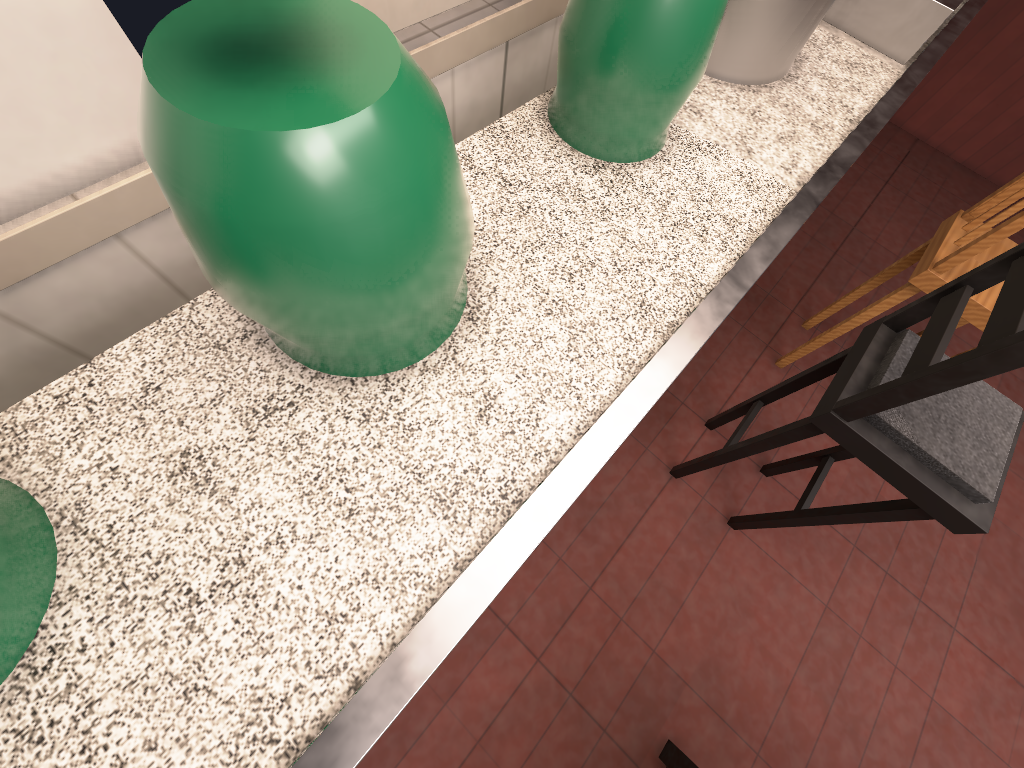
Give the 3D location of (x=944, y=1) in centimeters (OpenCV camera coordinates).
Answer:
(89.4, -79.1, 80.2)

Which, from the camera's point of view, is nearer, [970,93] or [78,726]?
[78,726]

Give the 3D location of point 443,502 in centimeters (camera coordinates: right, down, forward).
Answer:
(-7.3, 12.6, 41.2)

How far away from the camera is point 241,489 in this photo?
39.4cm

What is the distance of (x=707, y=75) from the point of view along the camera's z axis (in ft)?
2.546

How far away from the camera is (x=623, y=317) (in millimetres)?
529

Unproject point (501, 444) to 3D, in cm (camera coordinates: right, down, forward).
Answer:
(-1.2, 6.9, 44.3)

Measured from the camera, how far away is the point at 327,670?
0.346m

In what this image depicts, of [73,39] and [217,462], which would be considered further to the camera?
[73,39]

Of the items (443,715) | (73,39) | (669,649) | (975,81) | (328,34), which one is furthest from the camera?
(975,81)

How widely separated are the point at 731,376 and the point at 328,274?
1.859 m

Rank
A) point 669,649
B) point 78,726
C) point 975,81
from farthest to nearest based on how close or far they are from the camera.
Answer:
point 975,81 > point 669,649 > point 78,726

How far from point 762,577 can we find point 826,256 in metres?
1.768

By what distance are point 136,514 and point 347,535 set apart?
0.200 metres

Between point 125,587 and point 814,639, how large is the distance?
1.909m

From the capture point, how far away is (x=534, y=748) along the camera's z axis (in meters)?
1.178

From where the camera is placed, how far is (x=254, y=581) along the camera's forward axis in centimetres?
36.6

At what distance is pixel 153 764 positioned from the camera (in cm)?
31.1

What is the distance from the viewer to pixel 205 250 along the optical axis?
299 millimetres

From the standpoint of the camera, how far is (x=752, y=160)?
0.691 m

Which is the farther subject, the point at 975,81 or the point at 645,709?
the point at 975,81

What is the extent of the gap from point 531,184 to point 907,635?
80.97 inches

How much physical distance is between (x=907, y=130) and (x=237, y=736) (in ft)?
14.138
